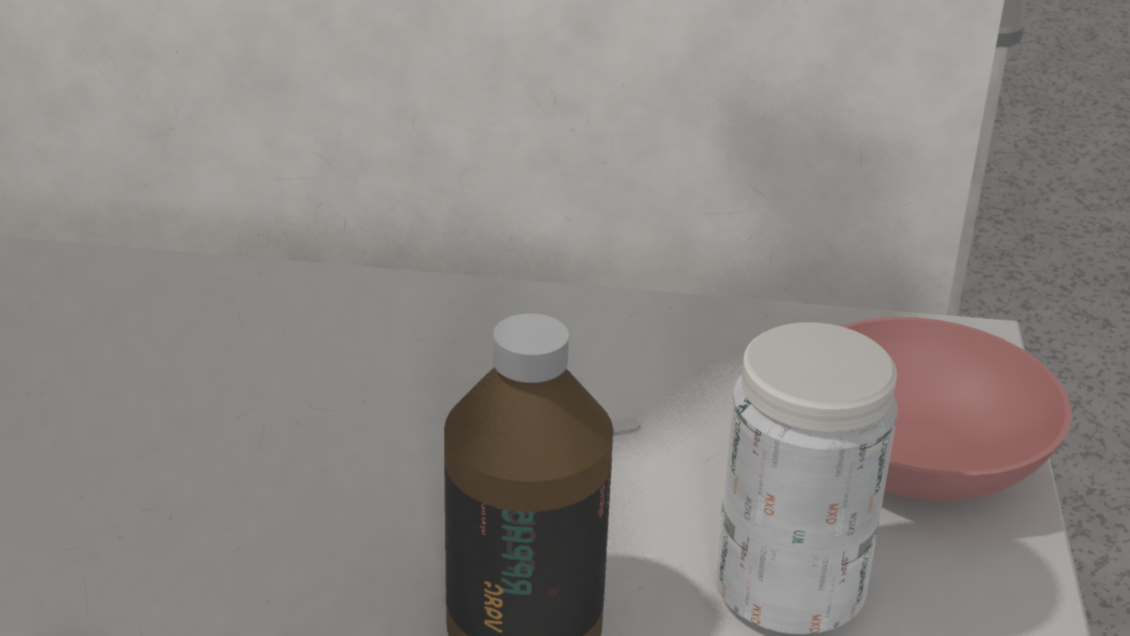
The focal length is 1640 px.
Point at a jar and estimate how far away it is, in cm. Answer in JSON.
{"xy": [805, 476], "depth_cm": 67.4}
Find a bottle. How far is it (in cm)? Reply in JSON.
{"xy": [527, 493], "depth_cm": 64.6}
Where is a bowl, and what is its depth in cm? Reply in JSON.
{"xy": [966, 409], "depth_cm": 86.3}
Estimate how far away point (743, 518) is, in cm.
70.3
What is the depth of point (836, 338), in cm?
69.9
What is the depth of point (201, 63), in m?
1.252
